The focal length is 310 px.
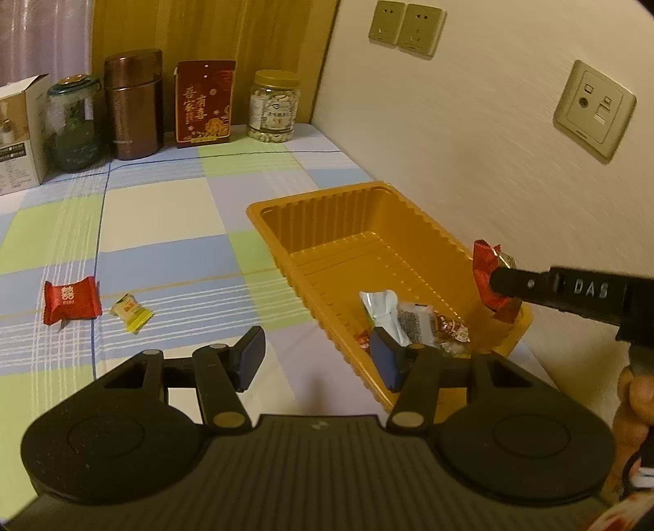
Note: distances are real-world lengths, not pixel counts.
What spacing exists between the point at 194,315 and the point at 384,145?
1.379ft

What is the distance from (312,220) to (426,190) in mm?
207

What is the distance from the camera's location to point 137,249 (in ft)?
1.06

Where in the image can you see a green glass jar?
(74, 123)

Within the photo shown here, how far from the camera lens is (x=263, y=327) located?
0.939 ft

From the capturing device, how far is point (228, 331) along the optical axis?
27.5 centimetres

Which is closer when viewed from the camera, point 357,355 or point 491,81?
point 357,355

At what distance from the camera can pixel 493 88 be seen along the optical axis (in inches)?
11.82

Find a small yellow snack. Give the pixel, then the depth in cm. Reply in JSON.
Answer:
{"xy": [132, 313], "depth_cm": 25.3}

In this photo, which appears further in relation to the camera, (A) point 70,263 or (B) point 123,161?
(B) point 123,161

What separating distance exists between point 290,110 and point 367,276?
1.255 feet

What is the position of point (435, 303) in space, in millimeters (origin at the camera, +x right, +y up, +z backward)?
(142, -54, -350)

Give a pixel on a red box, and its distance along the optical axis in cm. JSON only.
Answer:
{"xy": [204, 104], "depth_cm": 47.1}

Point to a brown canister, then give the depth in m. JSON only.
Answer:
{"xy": [133, 104], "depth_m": 0.400}

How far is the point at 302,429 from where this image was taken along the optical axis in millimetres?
58

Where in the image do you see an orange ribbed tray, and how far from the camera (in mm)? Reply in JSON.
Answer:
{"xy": [327, 213], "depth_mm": 367}

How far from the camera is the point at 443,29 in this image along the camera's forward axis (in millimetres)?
330

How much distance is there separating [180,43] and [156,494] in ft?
2.12

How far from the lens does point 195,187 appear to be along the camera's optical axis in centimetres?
43.1

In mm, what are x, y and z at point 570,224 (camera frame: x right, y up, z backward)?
(285, 39, -257)

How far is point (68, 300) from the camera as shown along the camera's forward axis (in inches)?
8.87

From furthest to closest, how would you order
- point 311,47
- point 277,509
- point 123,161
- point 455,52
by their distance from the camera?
point 311,47
point 123,161
point 455,52
point 277,509

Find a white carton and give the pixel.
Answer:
[21,135]
